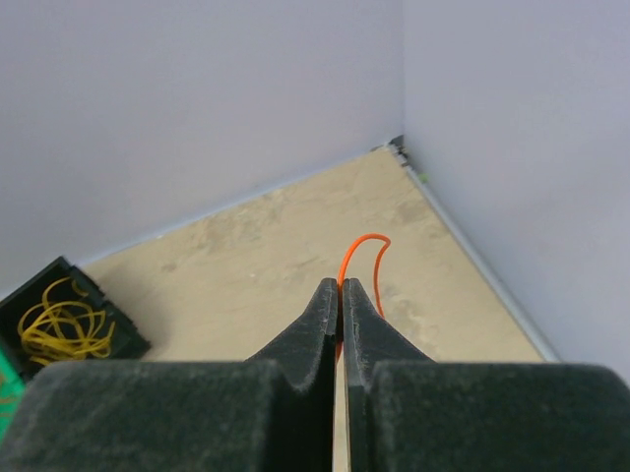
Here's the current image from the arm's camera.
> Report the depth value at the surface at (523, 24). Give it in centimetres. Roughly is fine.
The surface at (523, 24) sits about 37 cm away.
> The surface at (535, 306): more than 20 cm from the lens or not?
Yes
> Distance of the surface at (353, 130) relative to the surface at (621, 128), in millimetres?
438 mm
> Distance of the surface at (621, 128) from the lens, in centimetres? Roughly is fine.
Around 31 cm.
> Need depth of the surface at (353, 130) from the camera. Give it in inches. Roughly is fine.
It's 28 in away.
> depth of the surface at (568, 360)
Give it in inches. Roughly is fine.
About 20 in.
